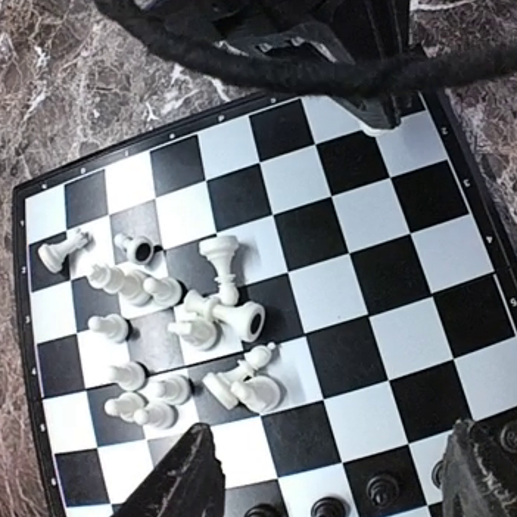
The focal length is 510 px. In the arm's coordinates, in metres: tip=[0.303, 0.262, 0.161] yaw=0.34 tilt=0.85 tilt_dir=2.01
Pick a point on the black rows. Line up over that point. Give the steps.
Black rows: pixel (323, 513)
Spot straight below the gripper: (367, 417)
Gap right in the image: about -0.020 m
Gap up in the image: about -0.046 m
Image right, in the arm's axes = (cos(yaw), sin(yaw)) = (cos(0.34), sin(0.34)) = (0.943, 0.333)
Image up, in the arm's axes = (-sin(yaw), cos(yaw)) = (-0.333, 0.943)
Move = gap right * image right + gap up * image up = -0.020 * (0.943, 0.333) + (-0.046) * (-0.333, 0.943) = (-0.004, -0.050) m
New position = tip + move = (0.303, 0.262) + (-0.004, -0.050) = (0.299, 0.212) m
Distance to move = sqrt((-0.004)^2 + (-0.050)^2) = 0.050 m
Lined up before moving (within 0.02 m)? 0.050 >= 0.02, so no
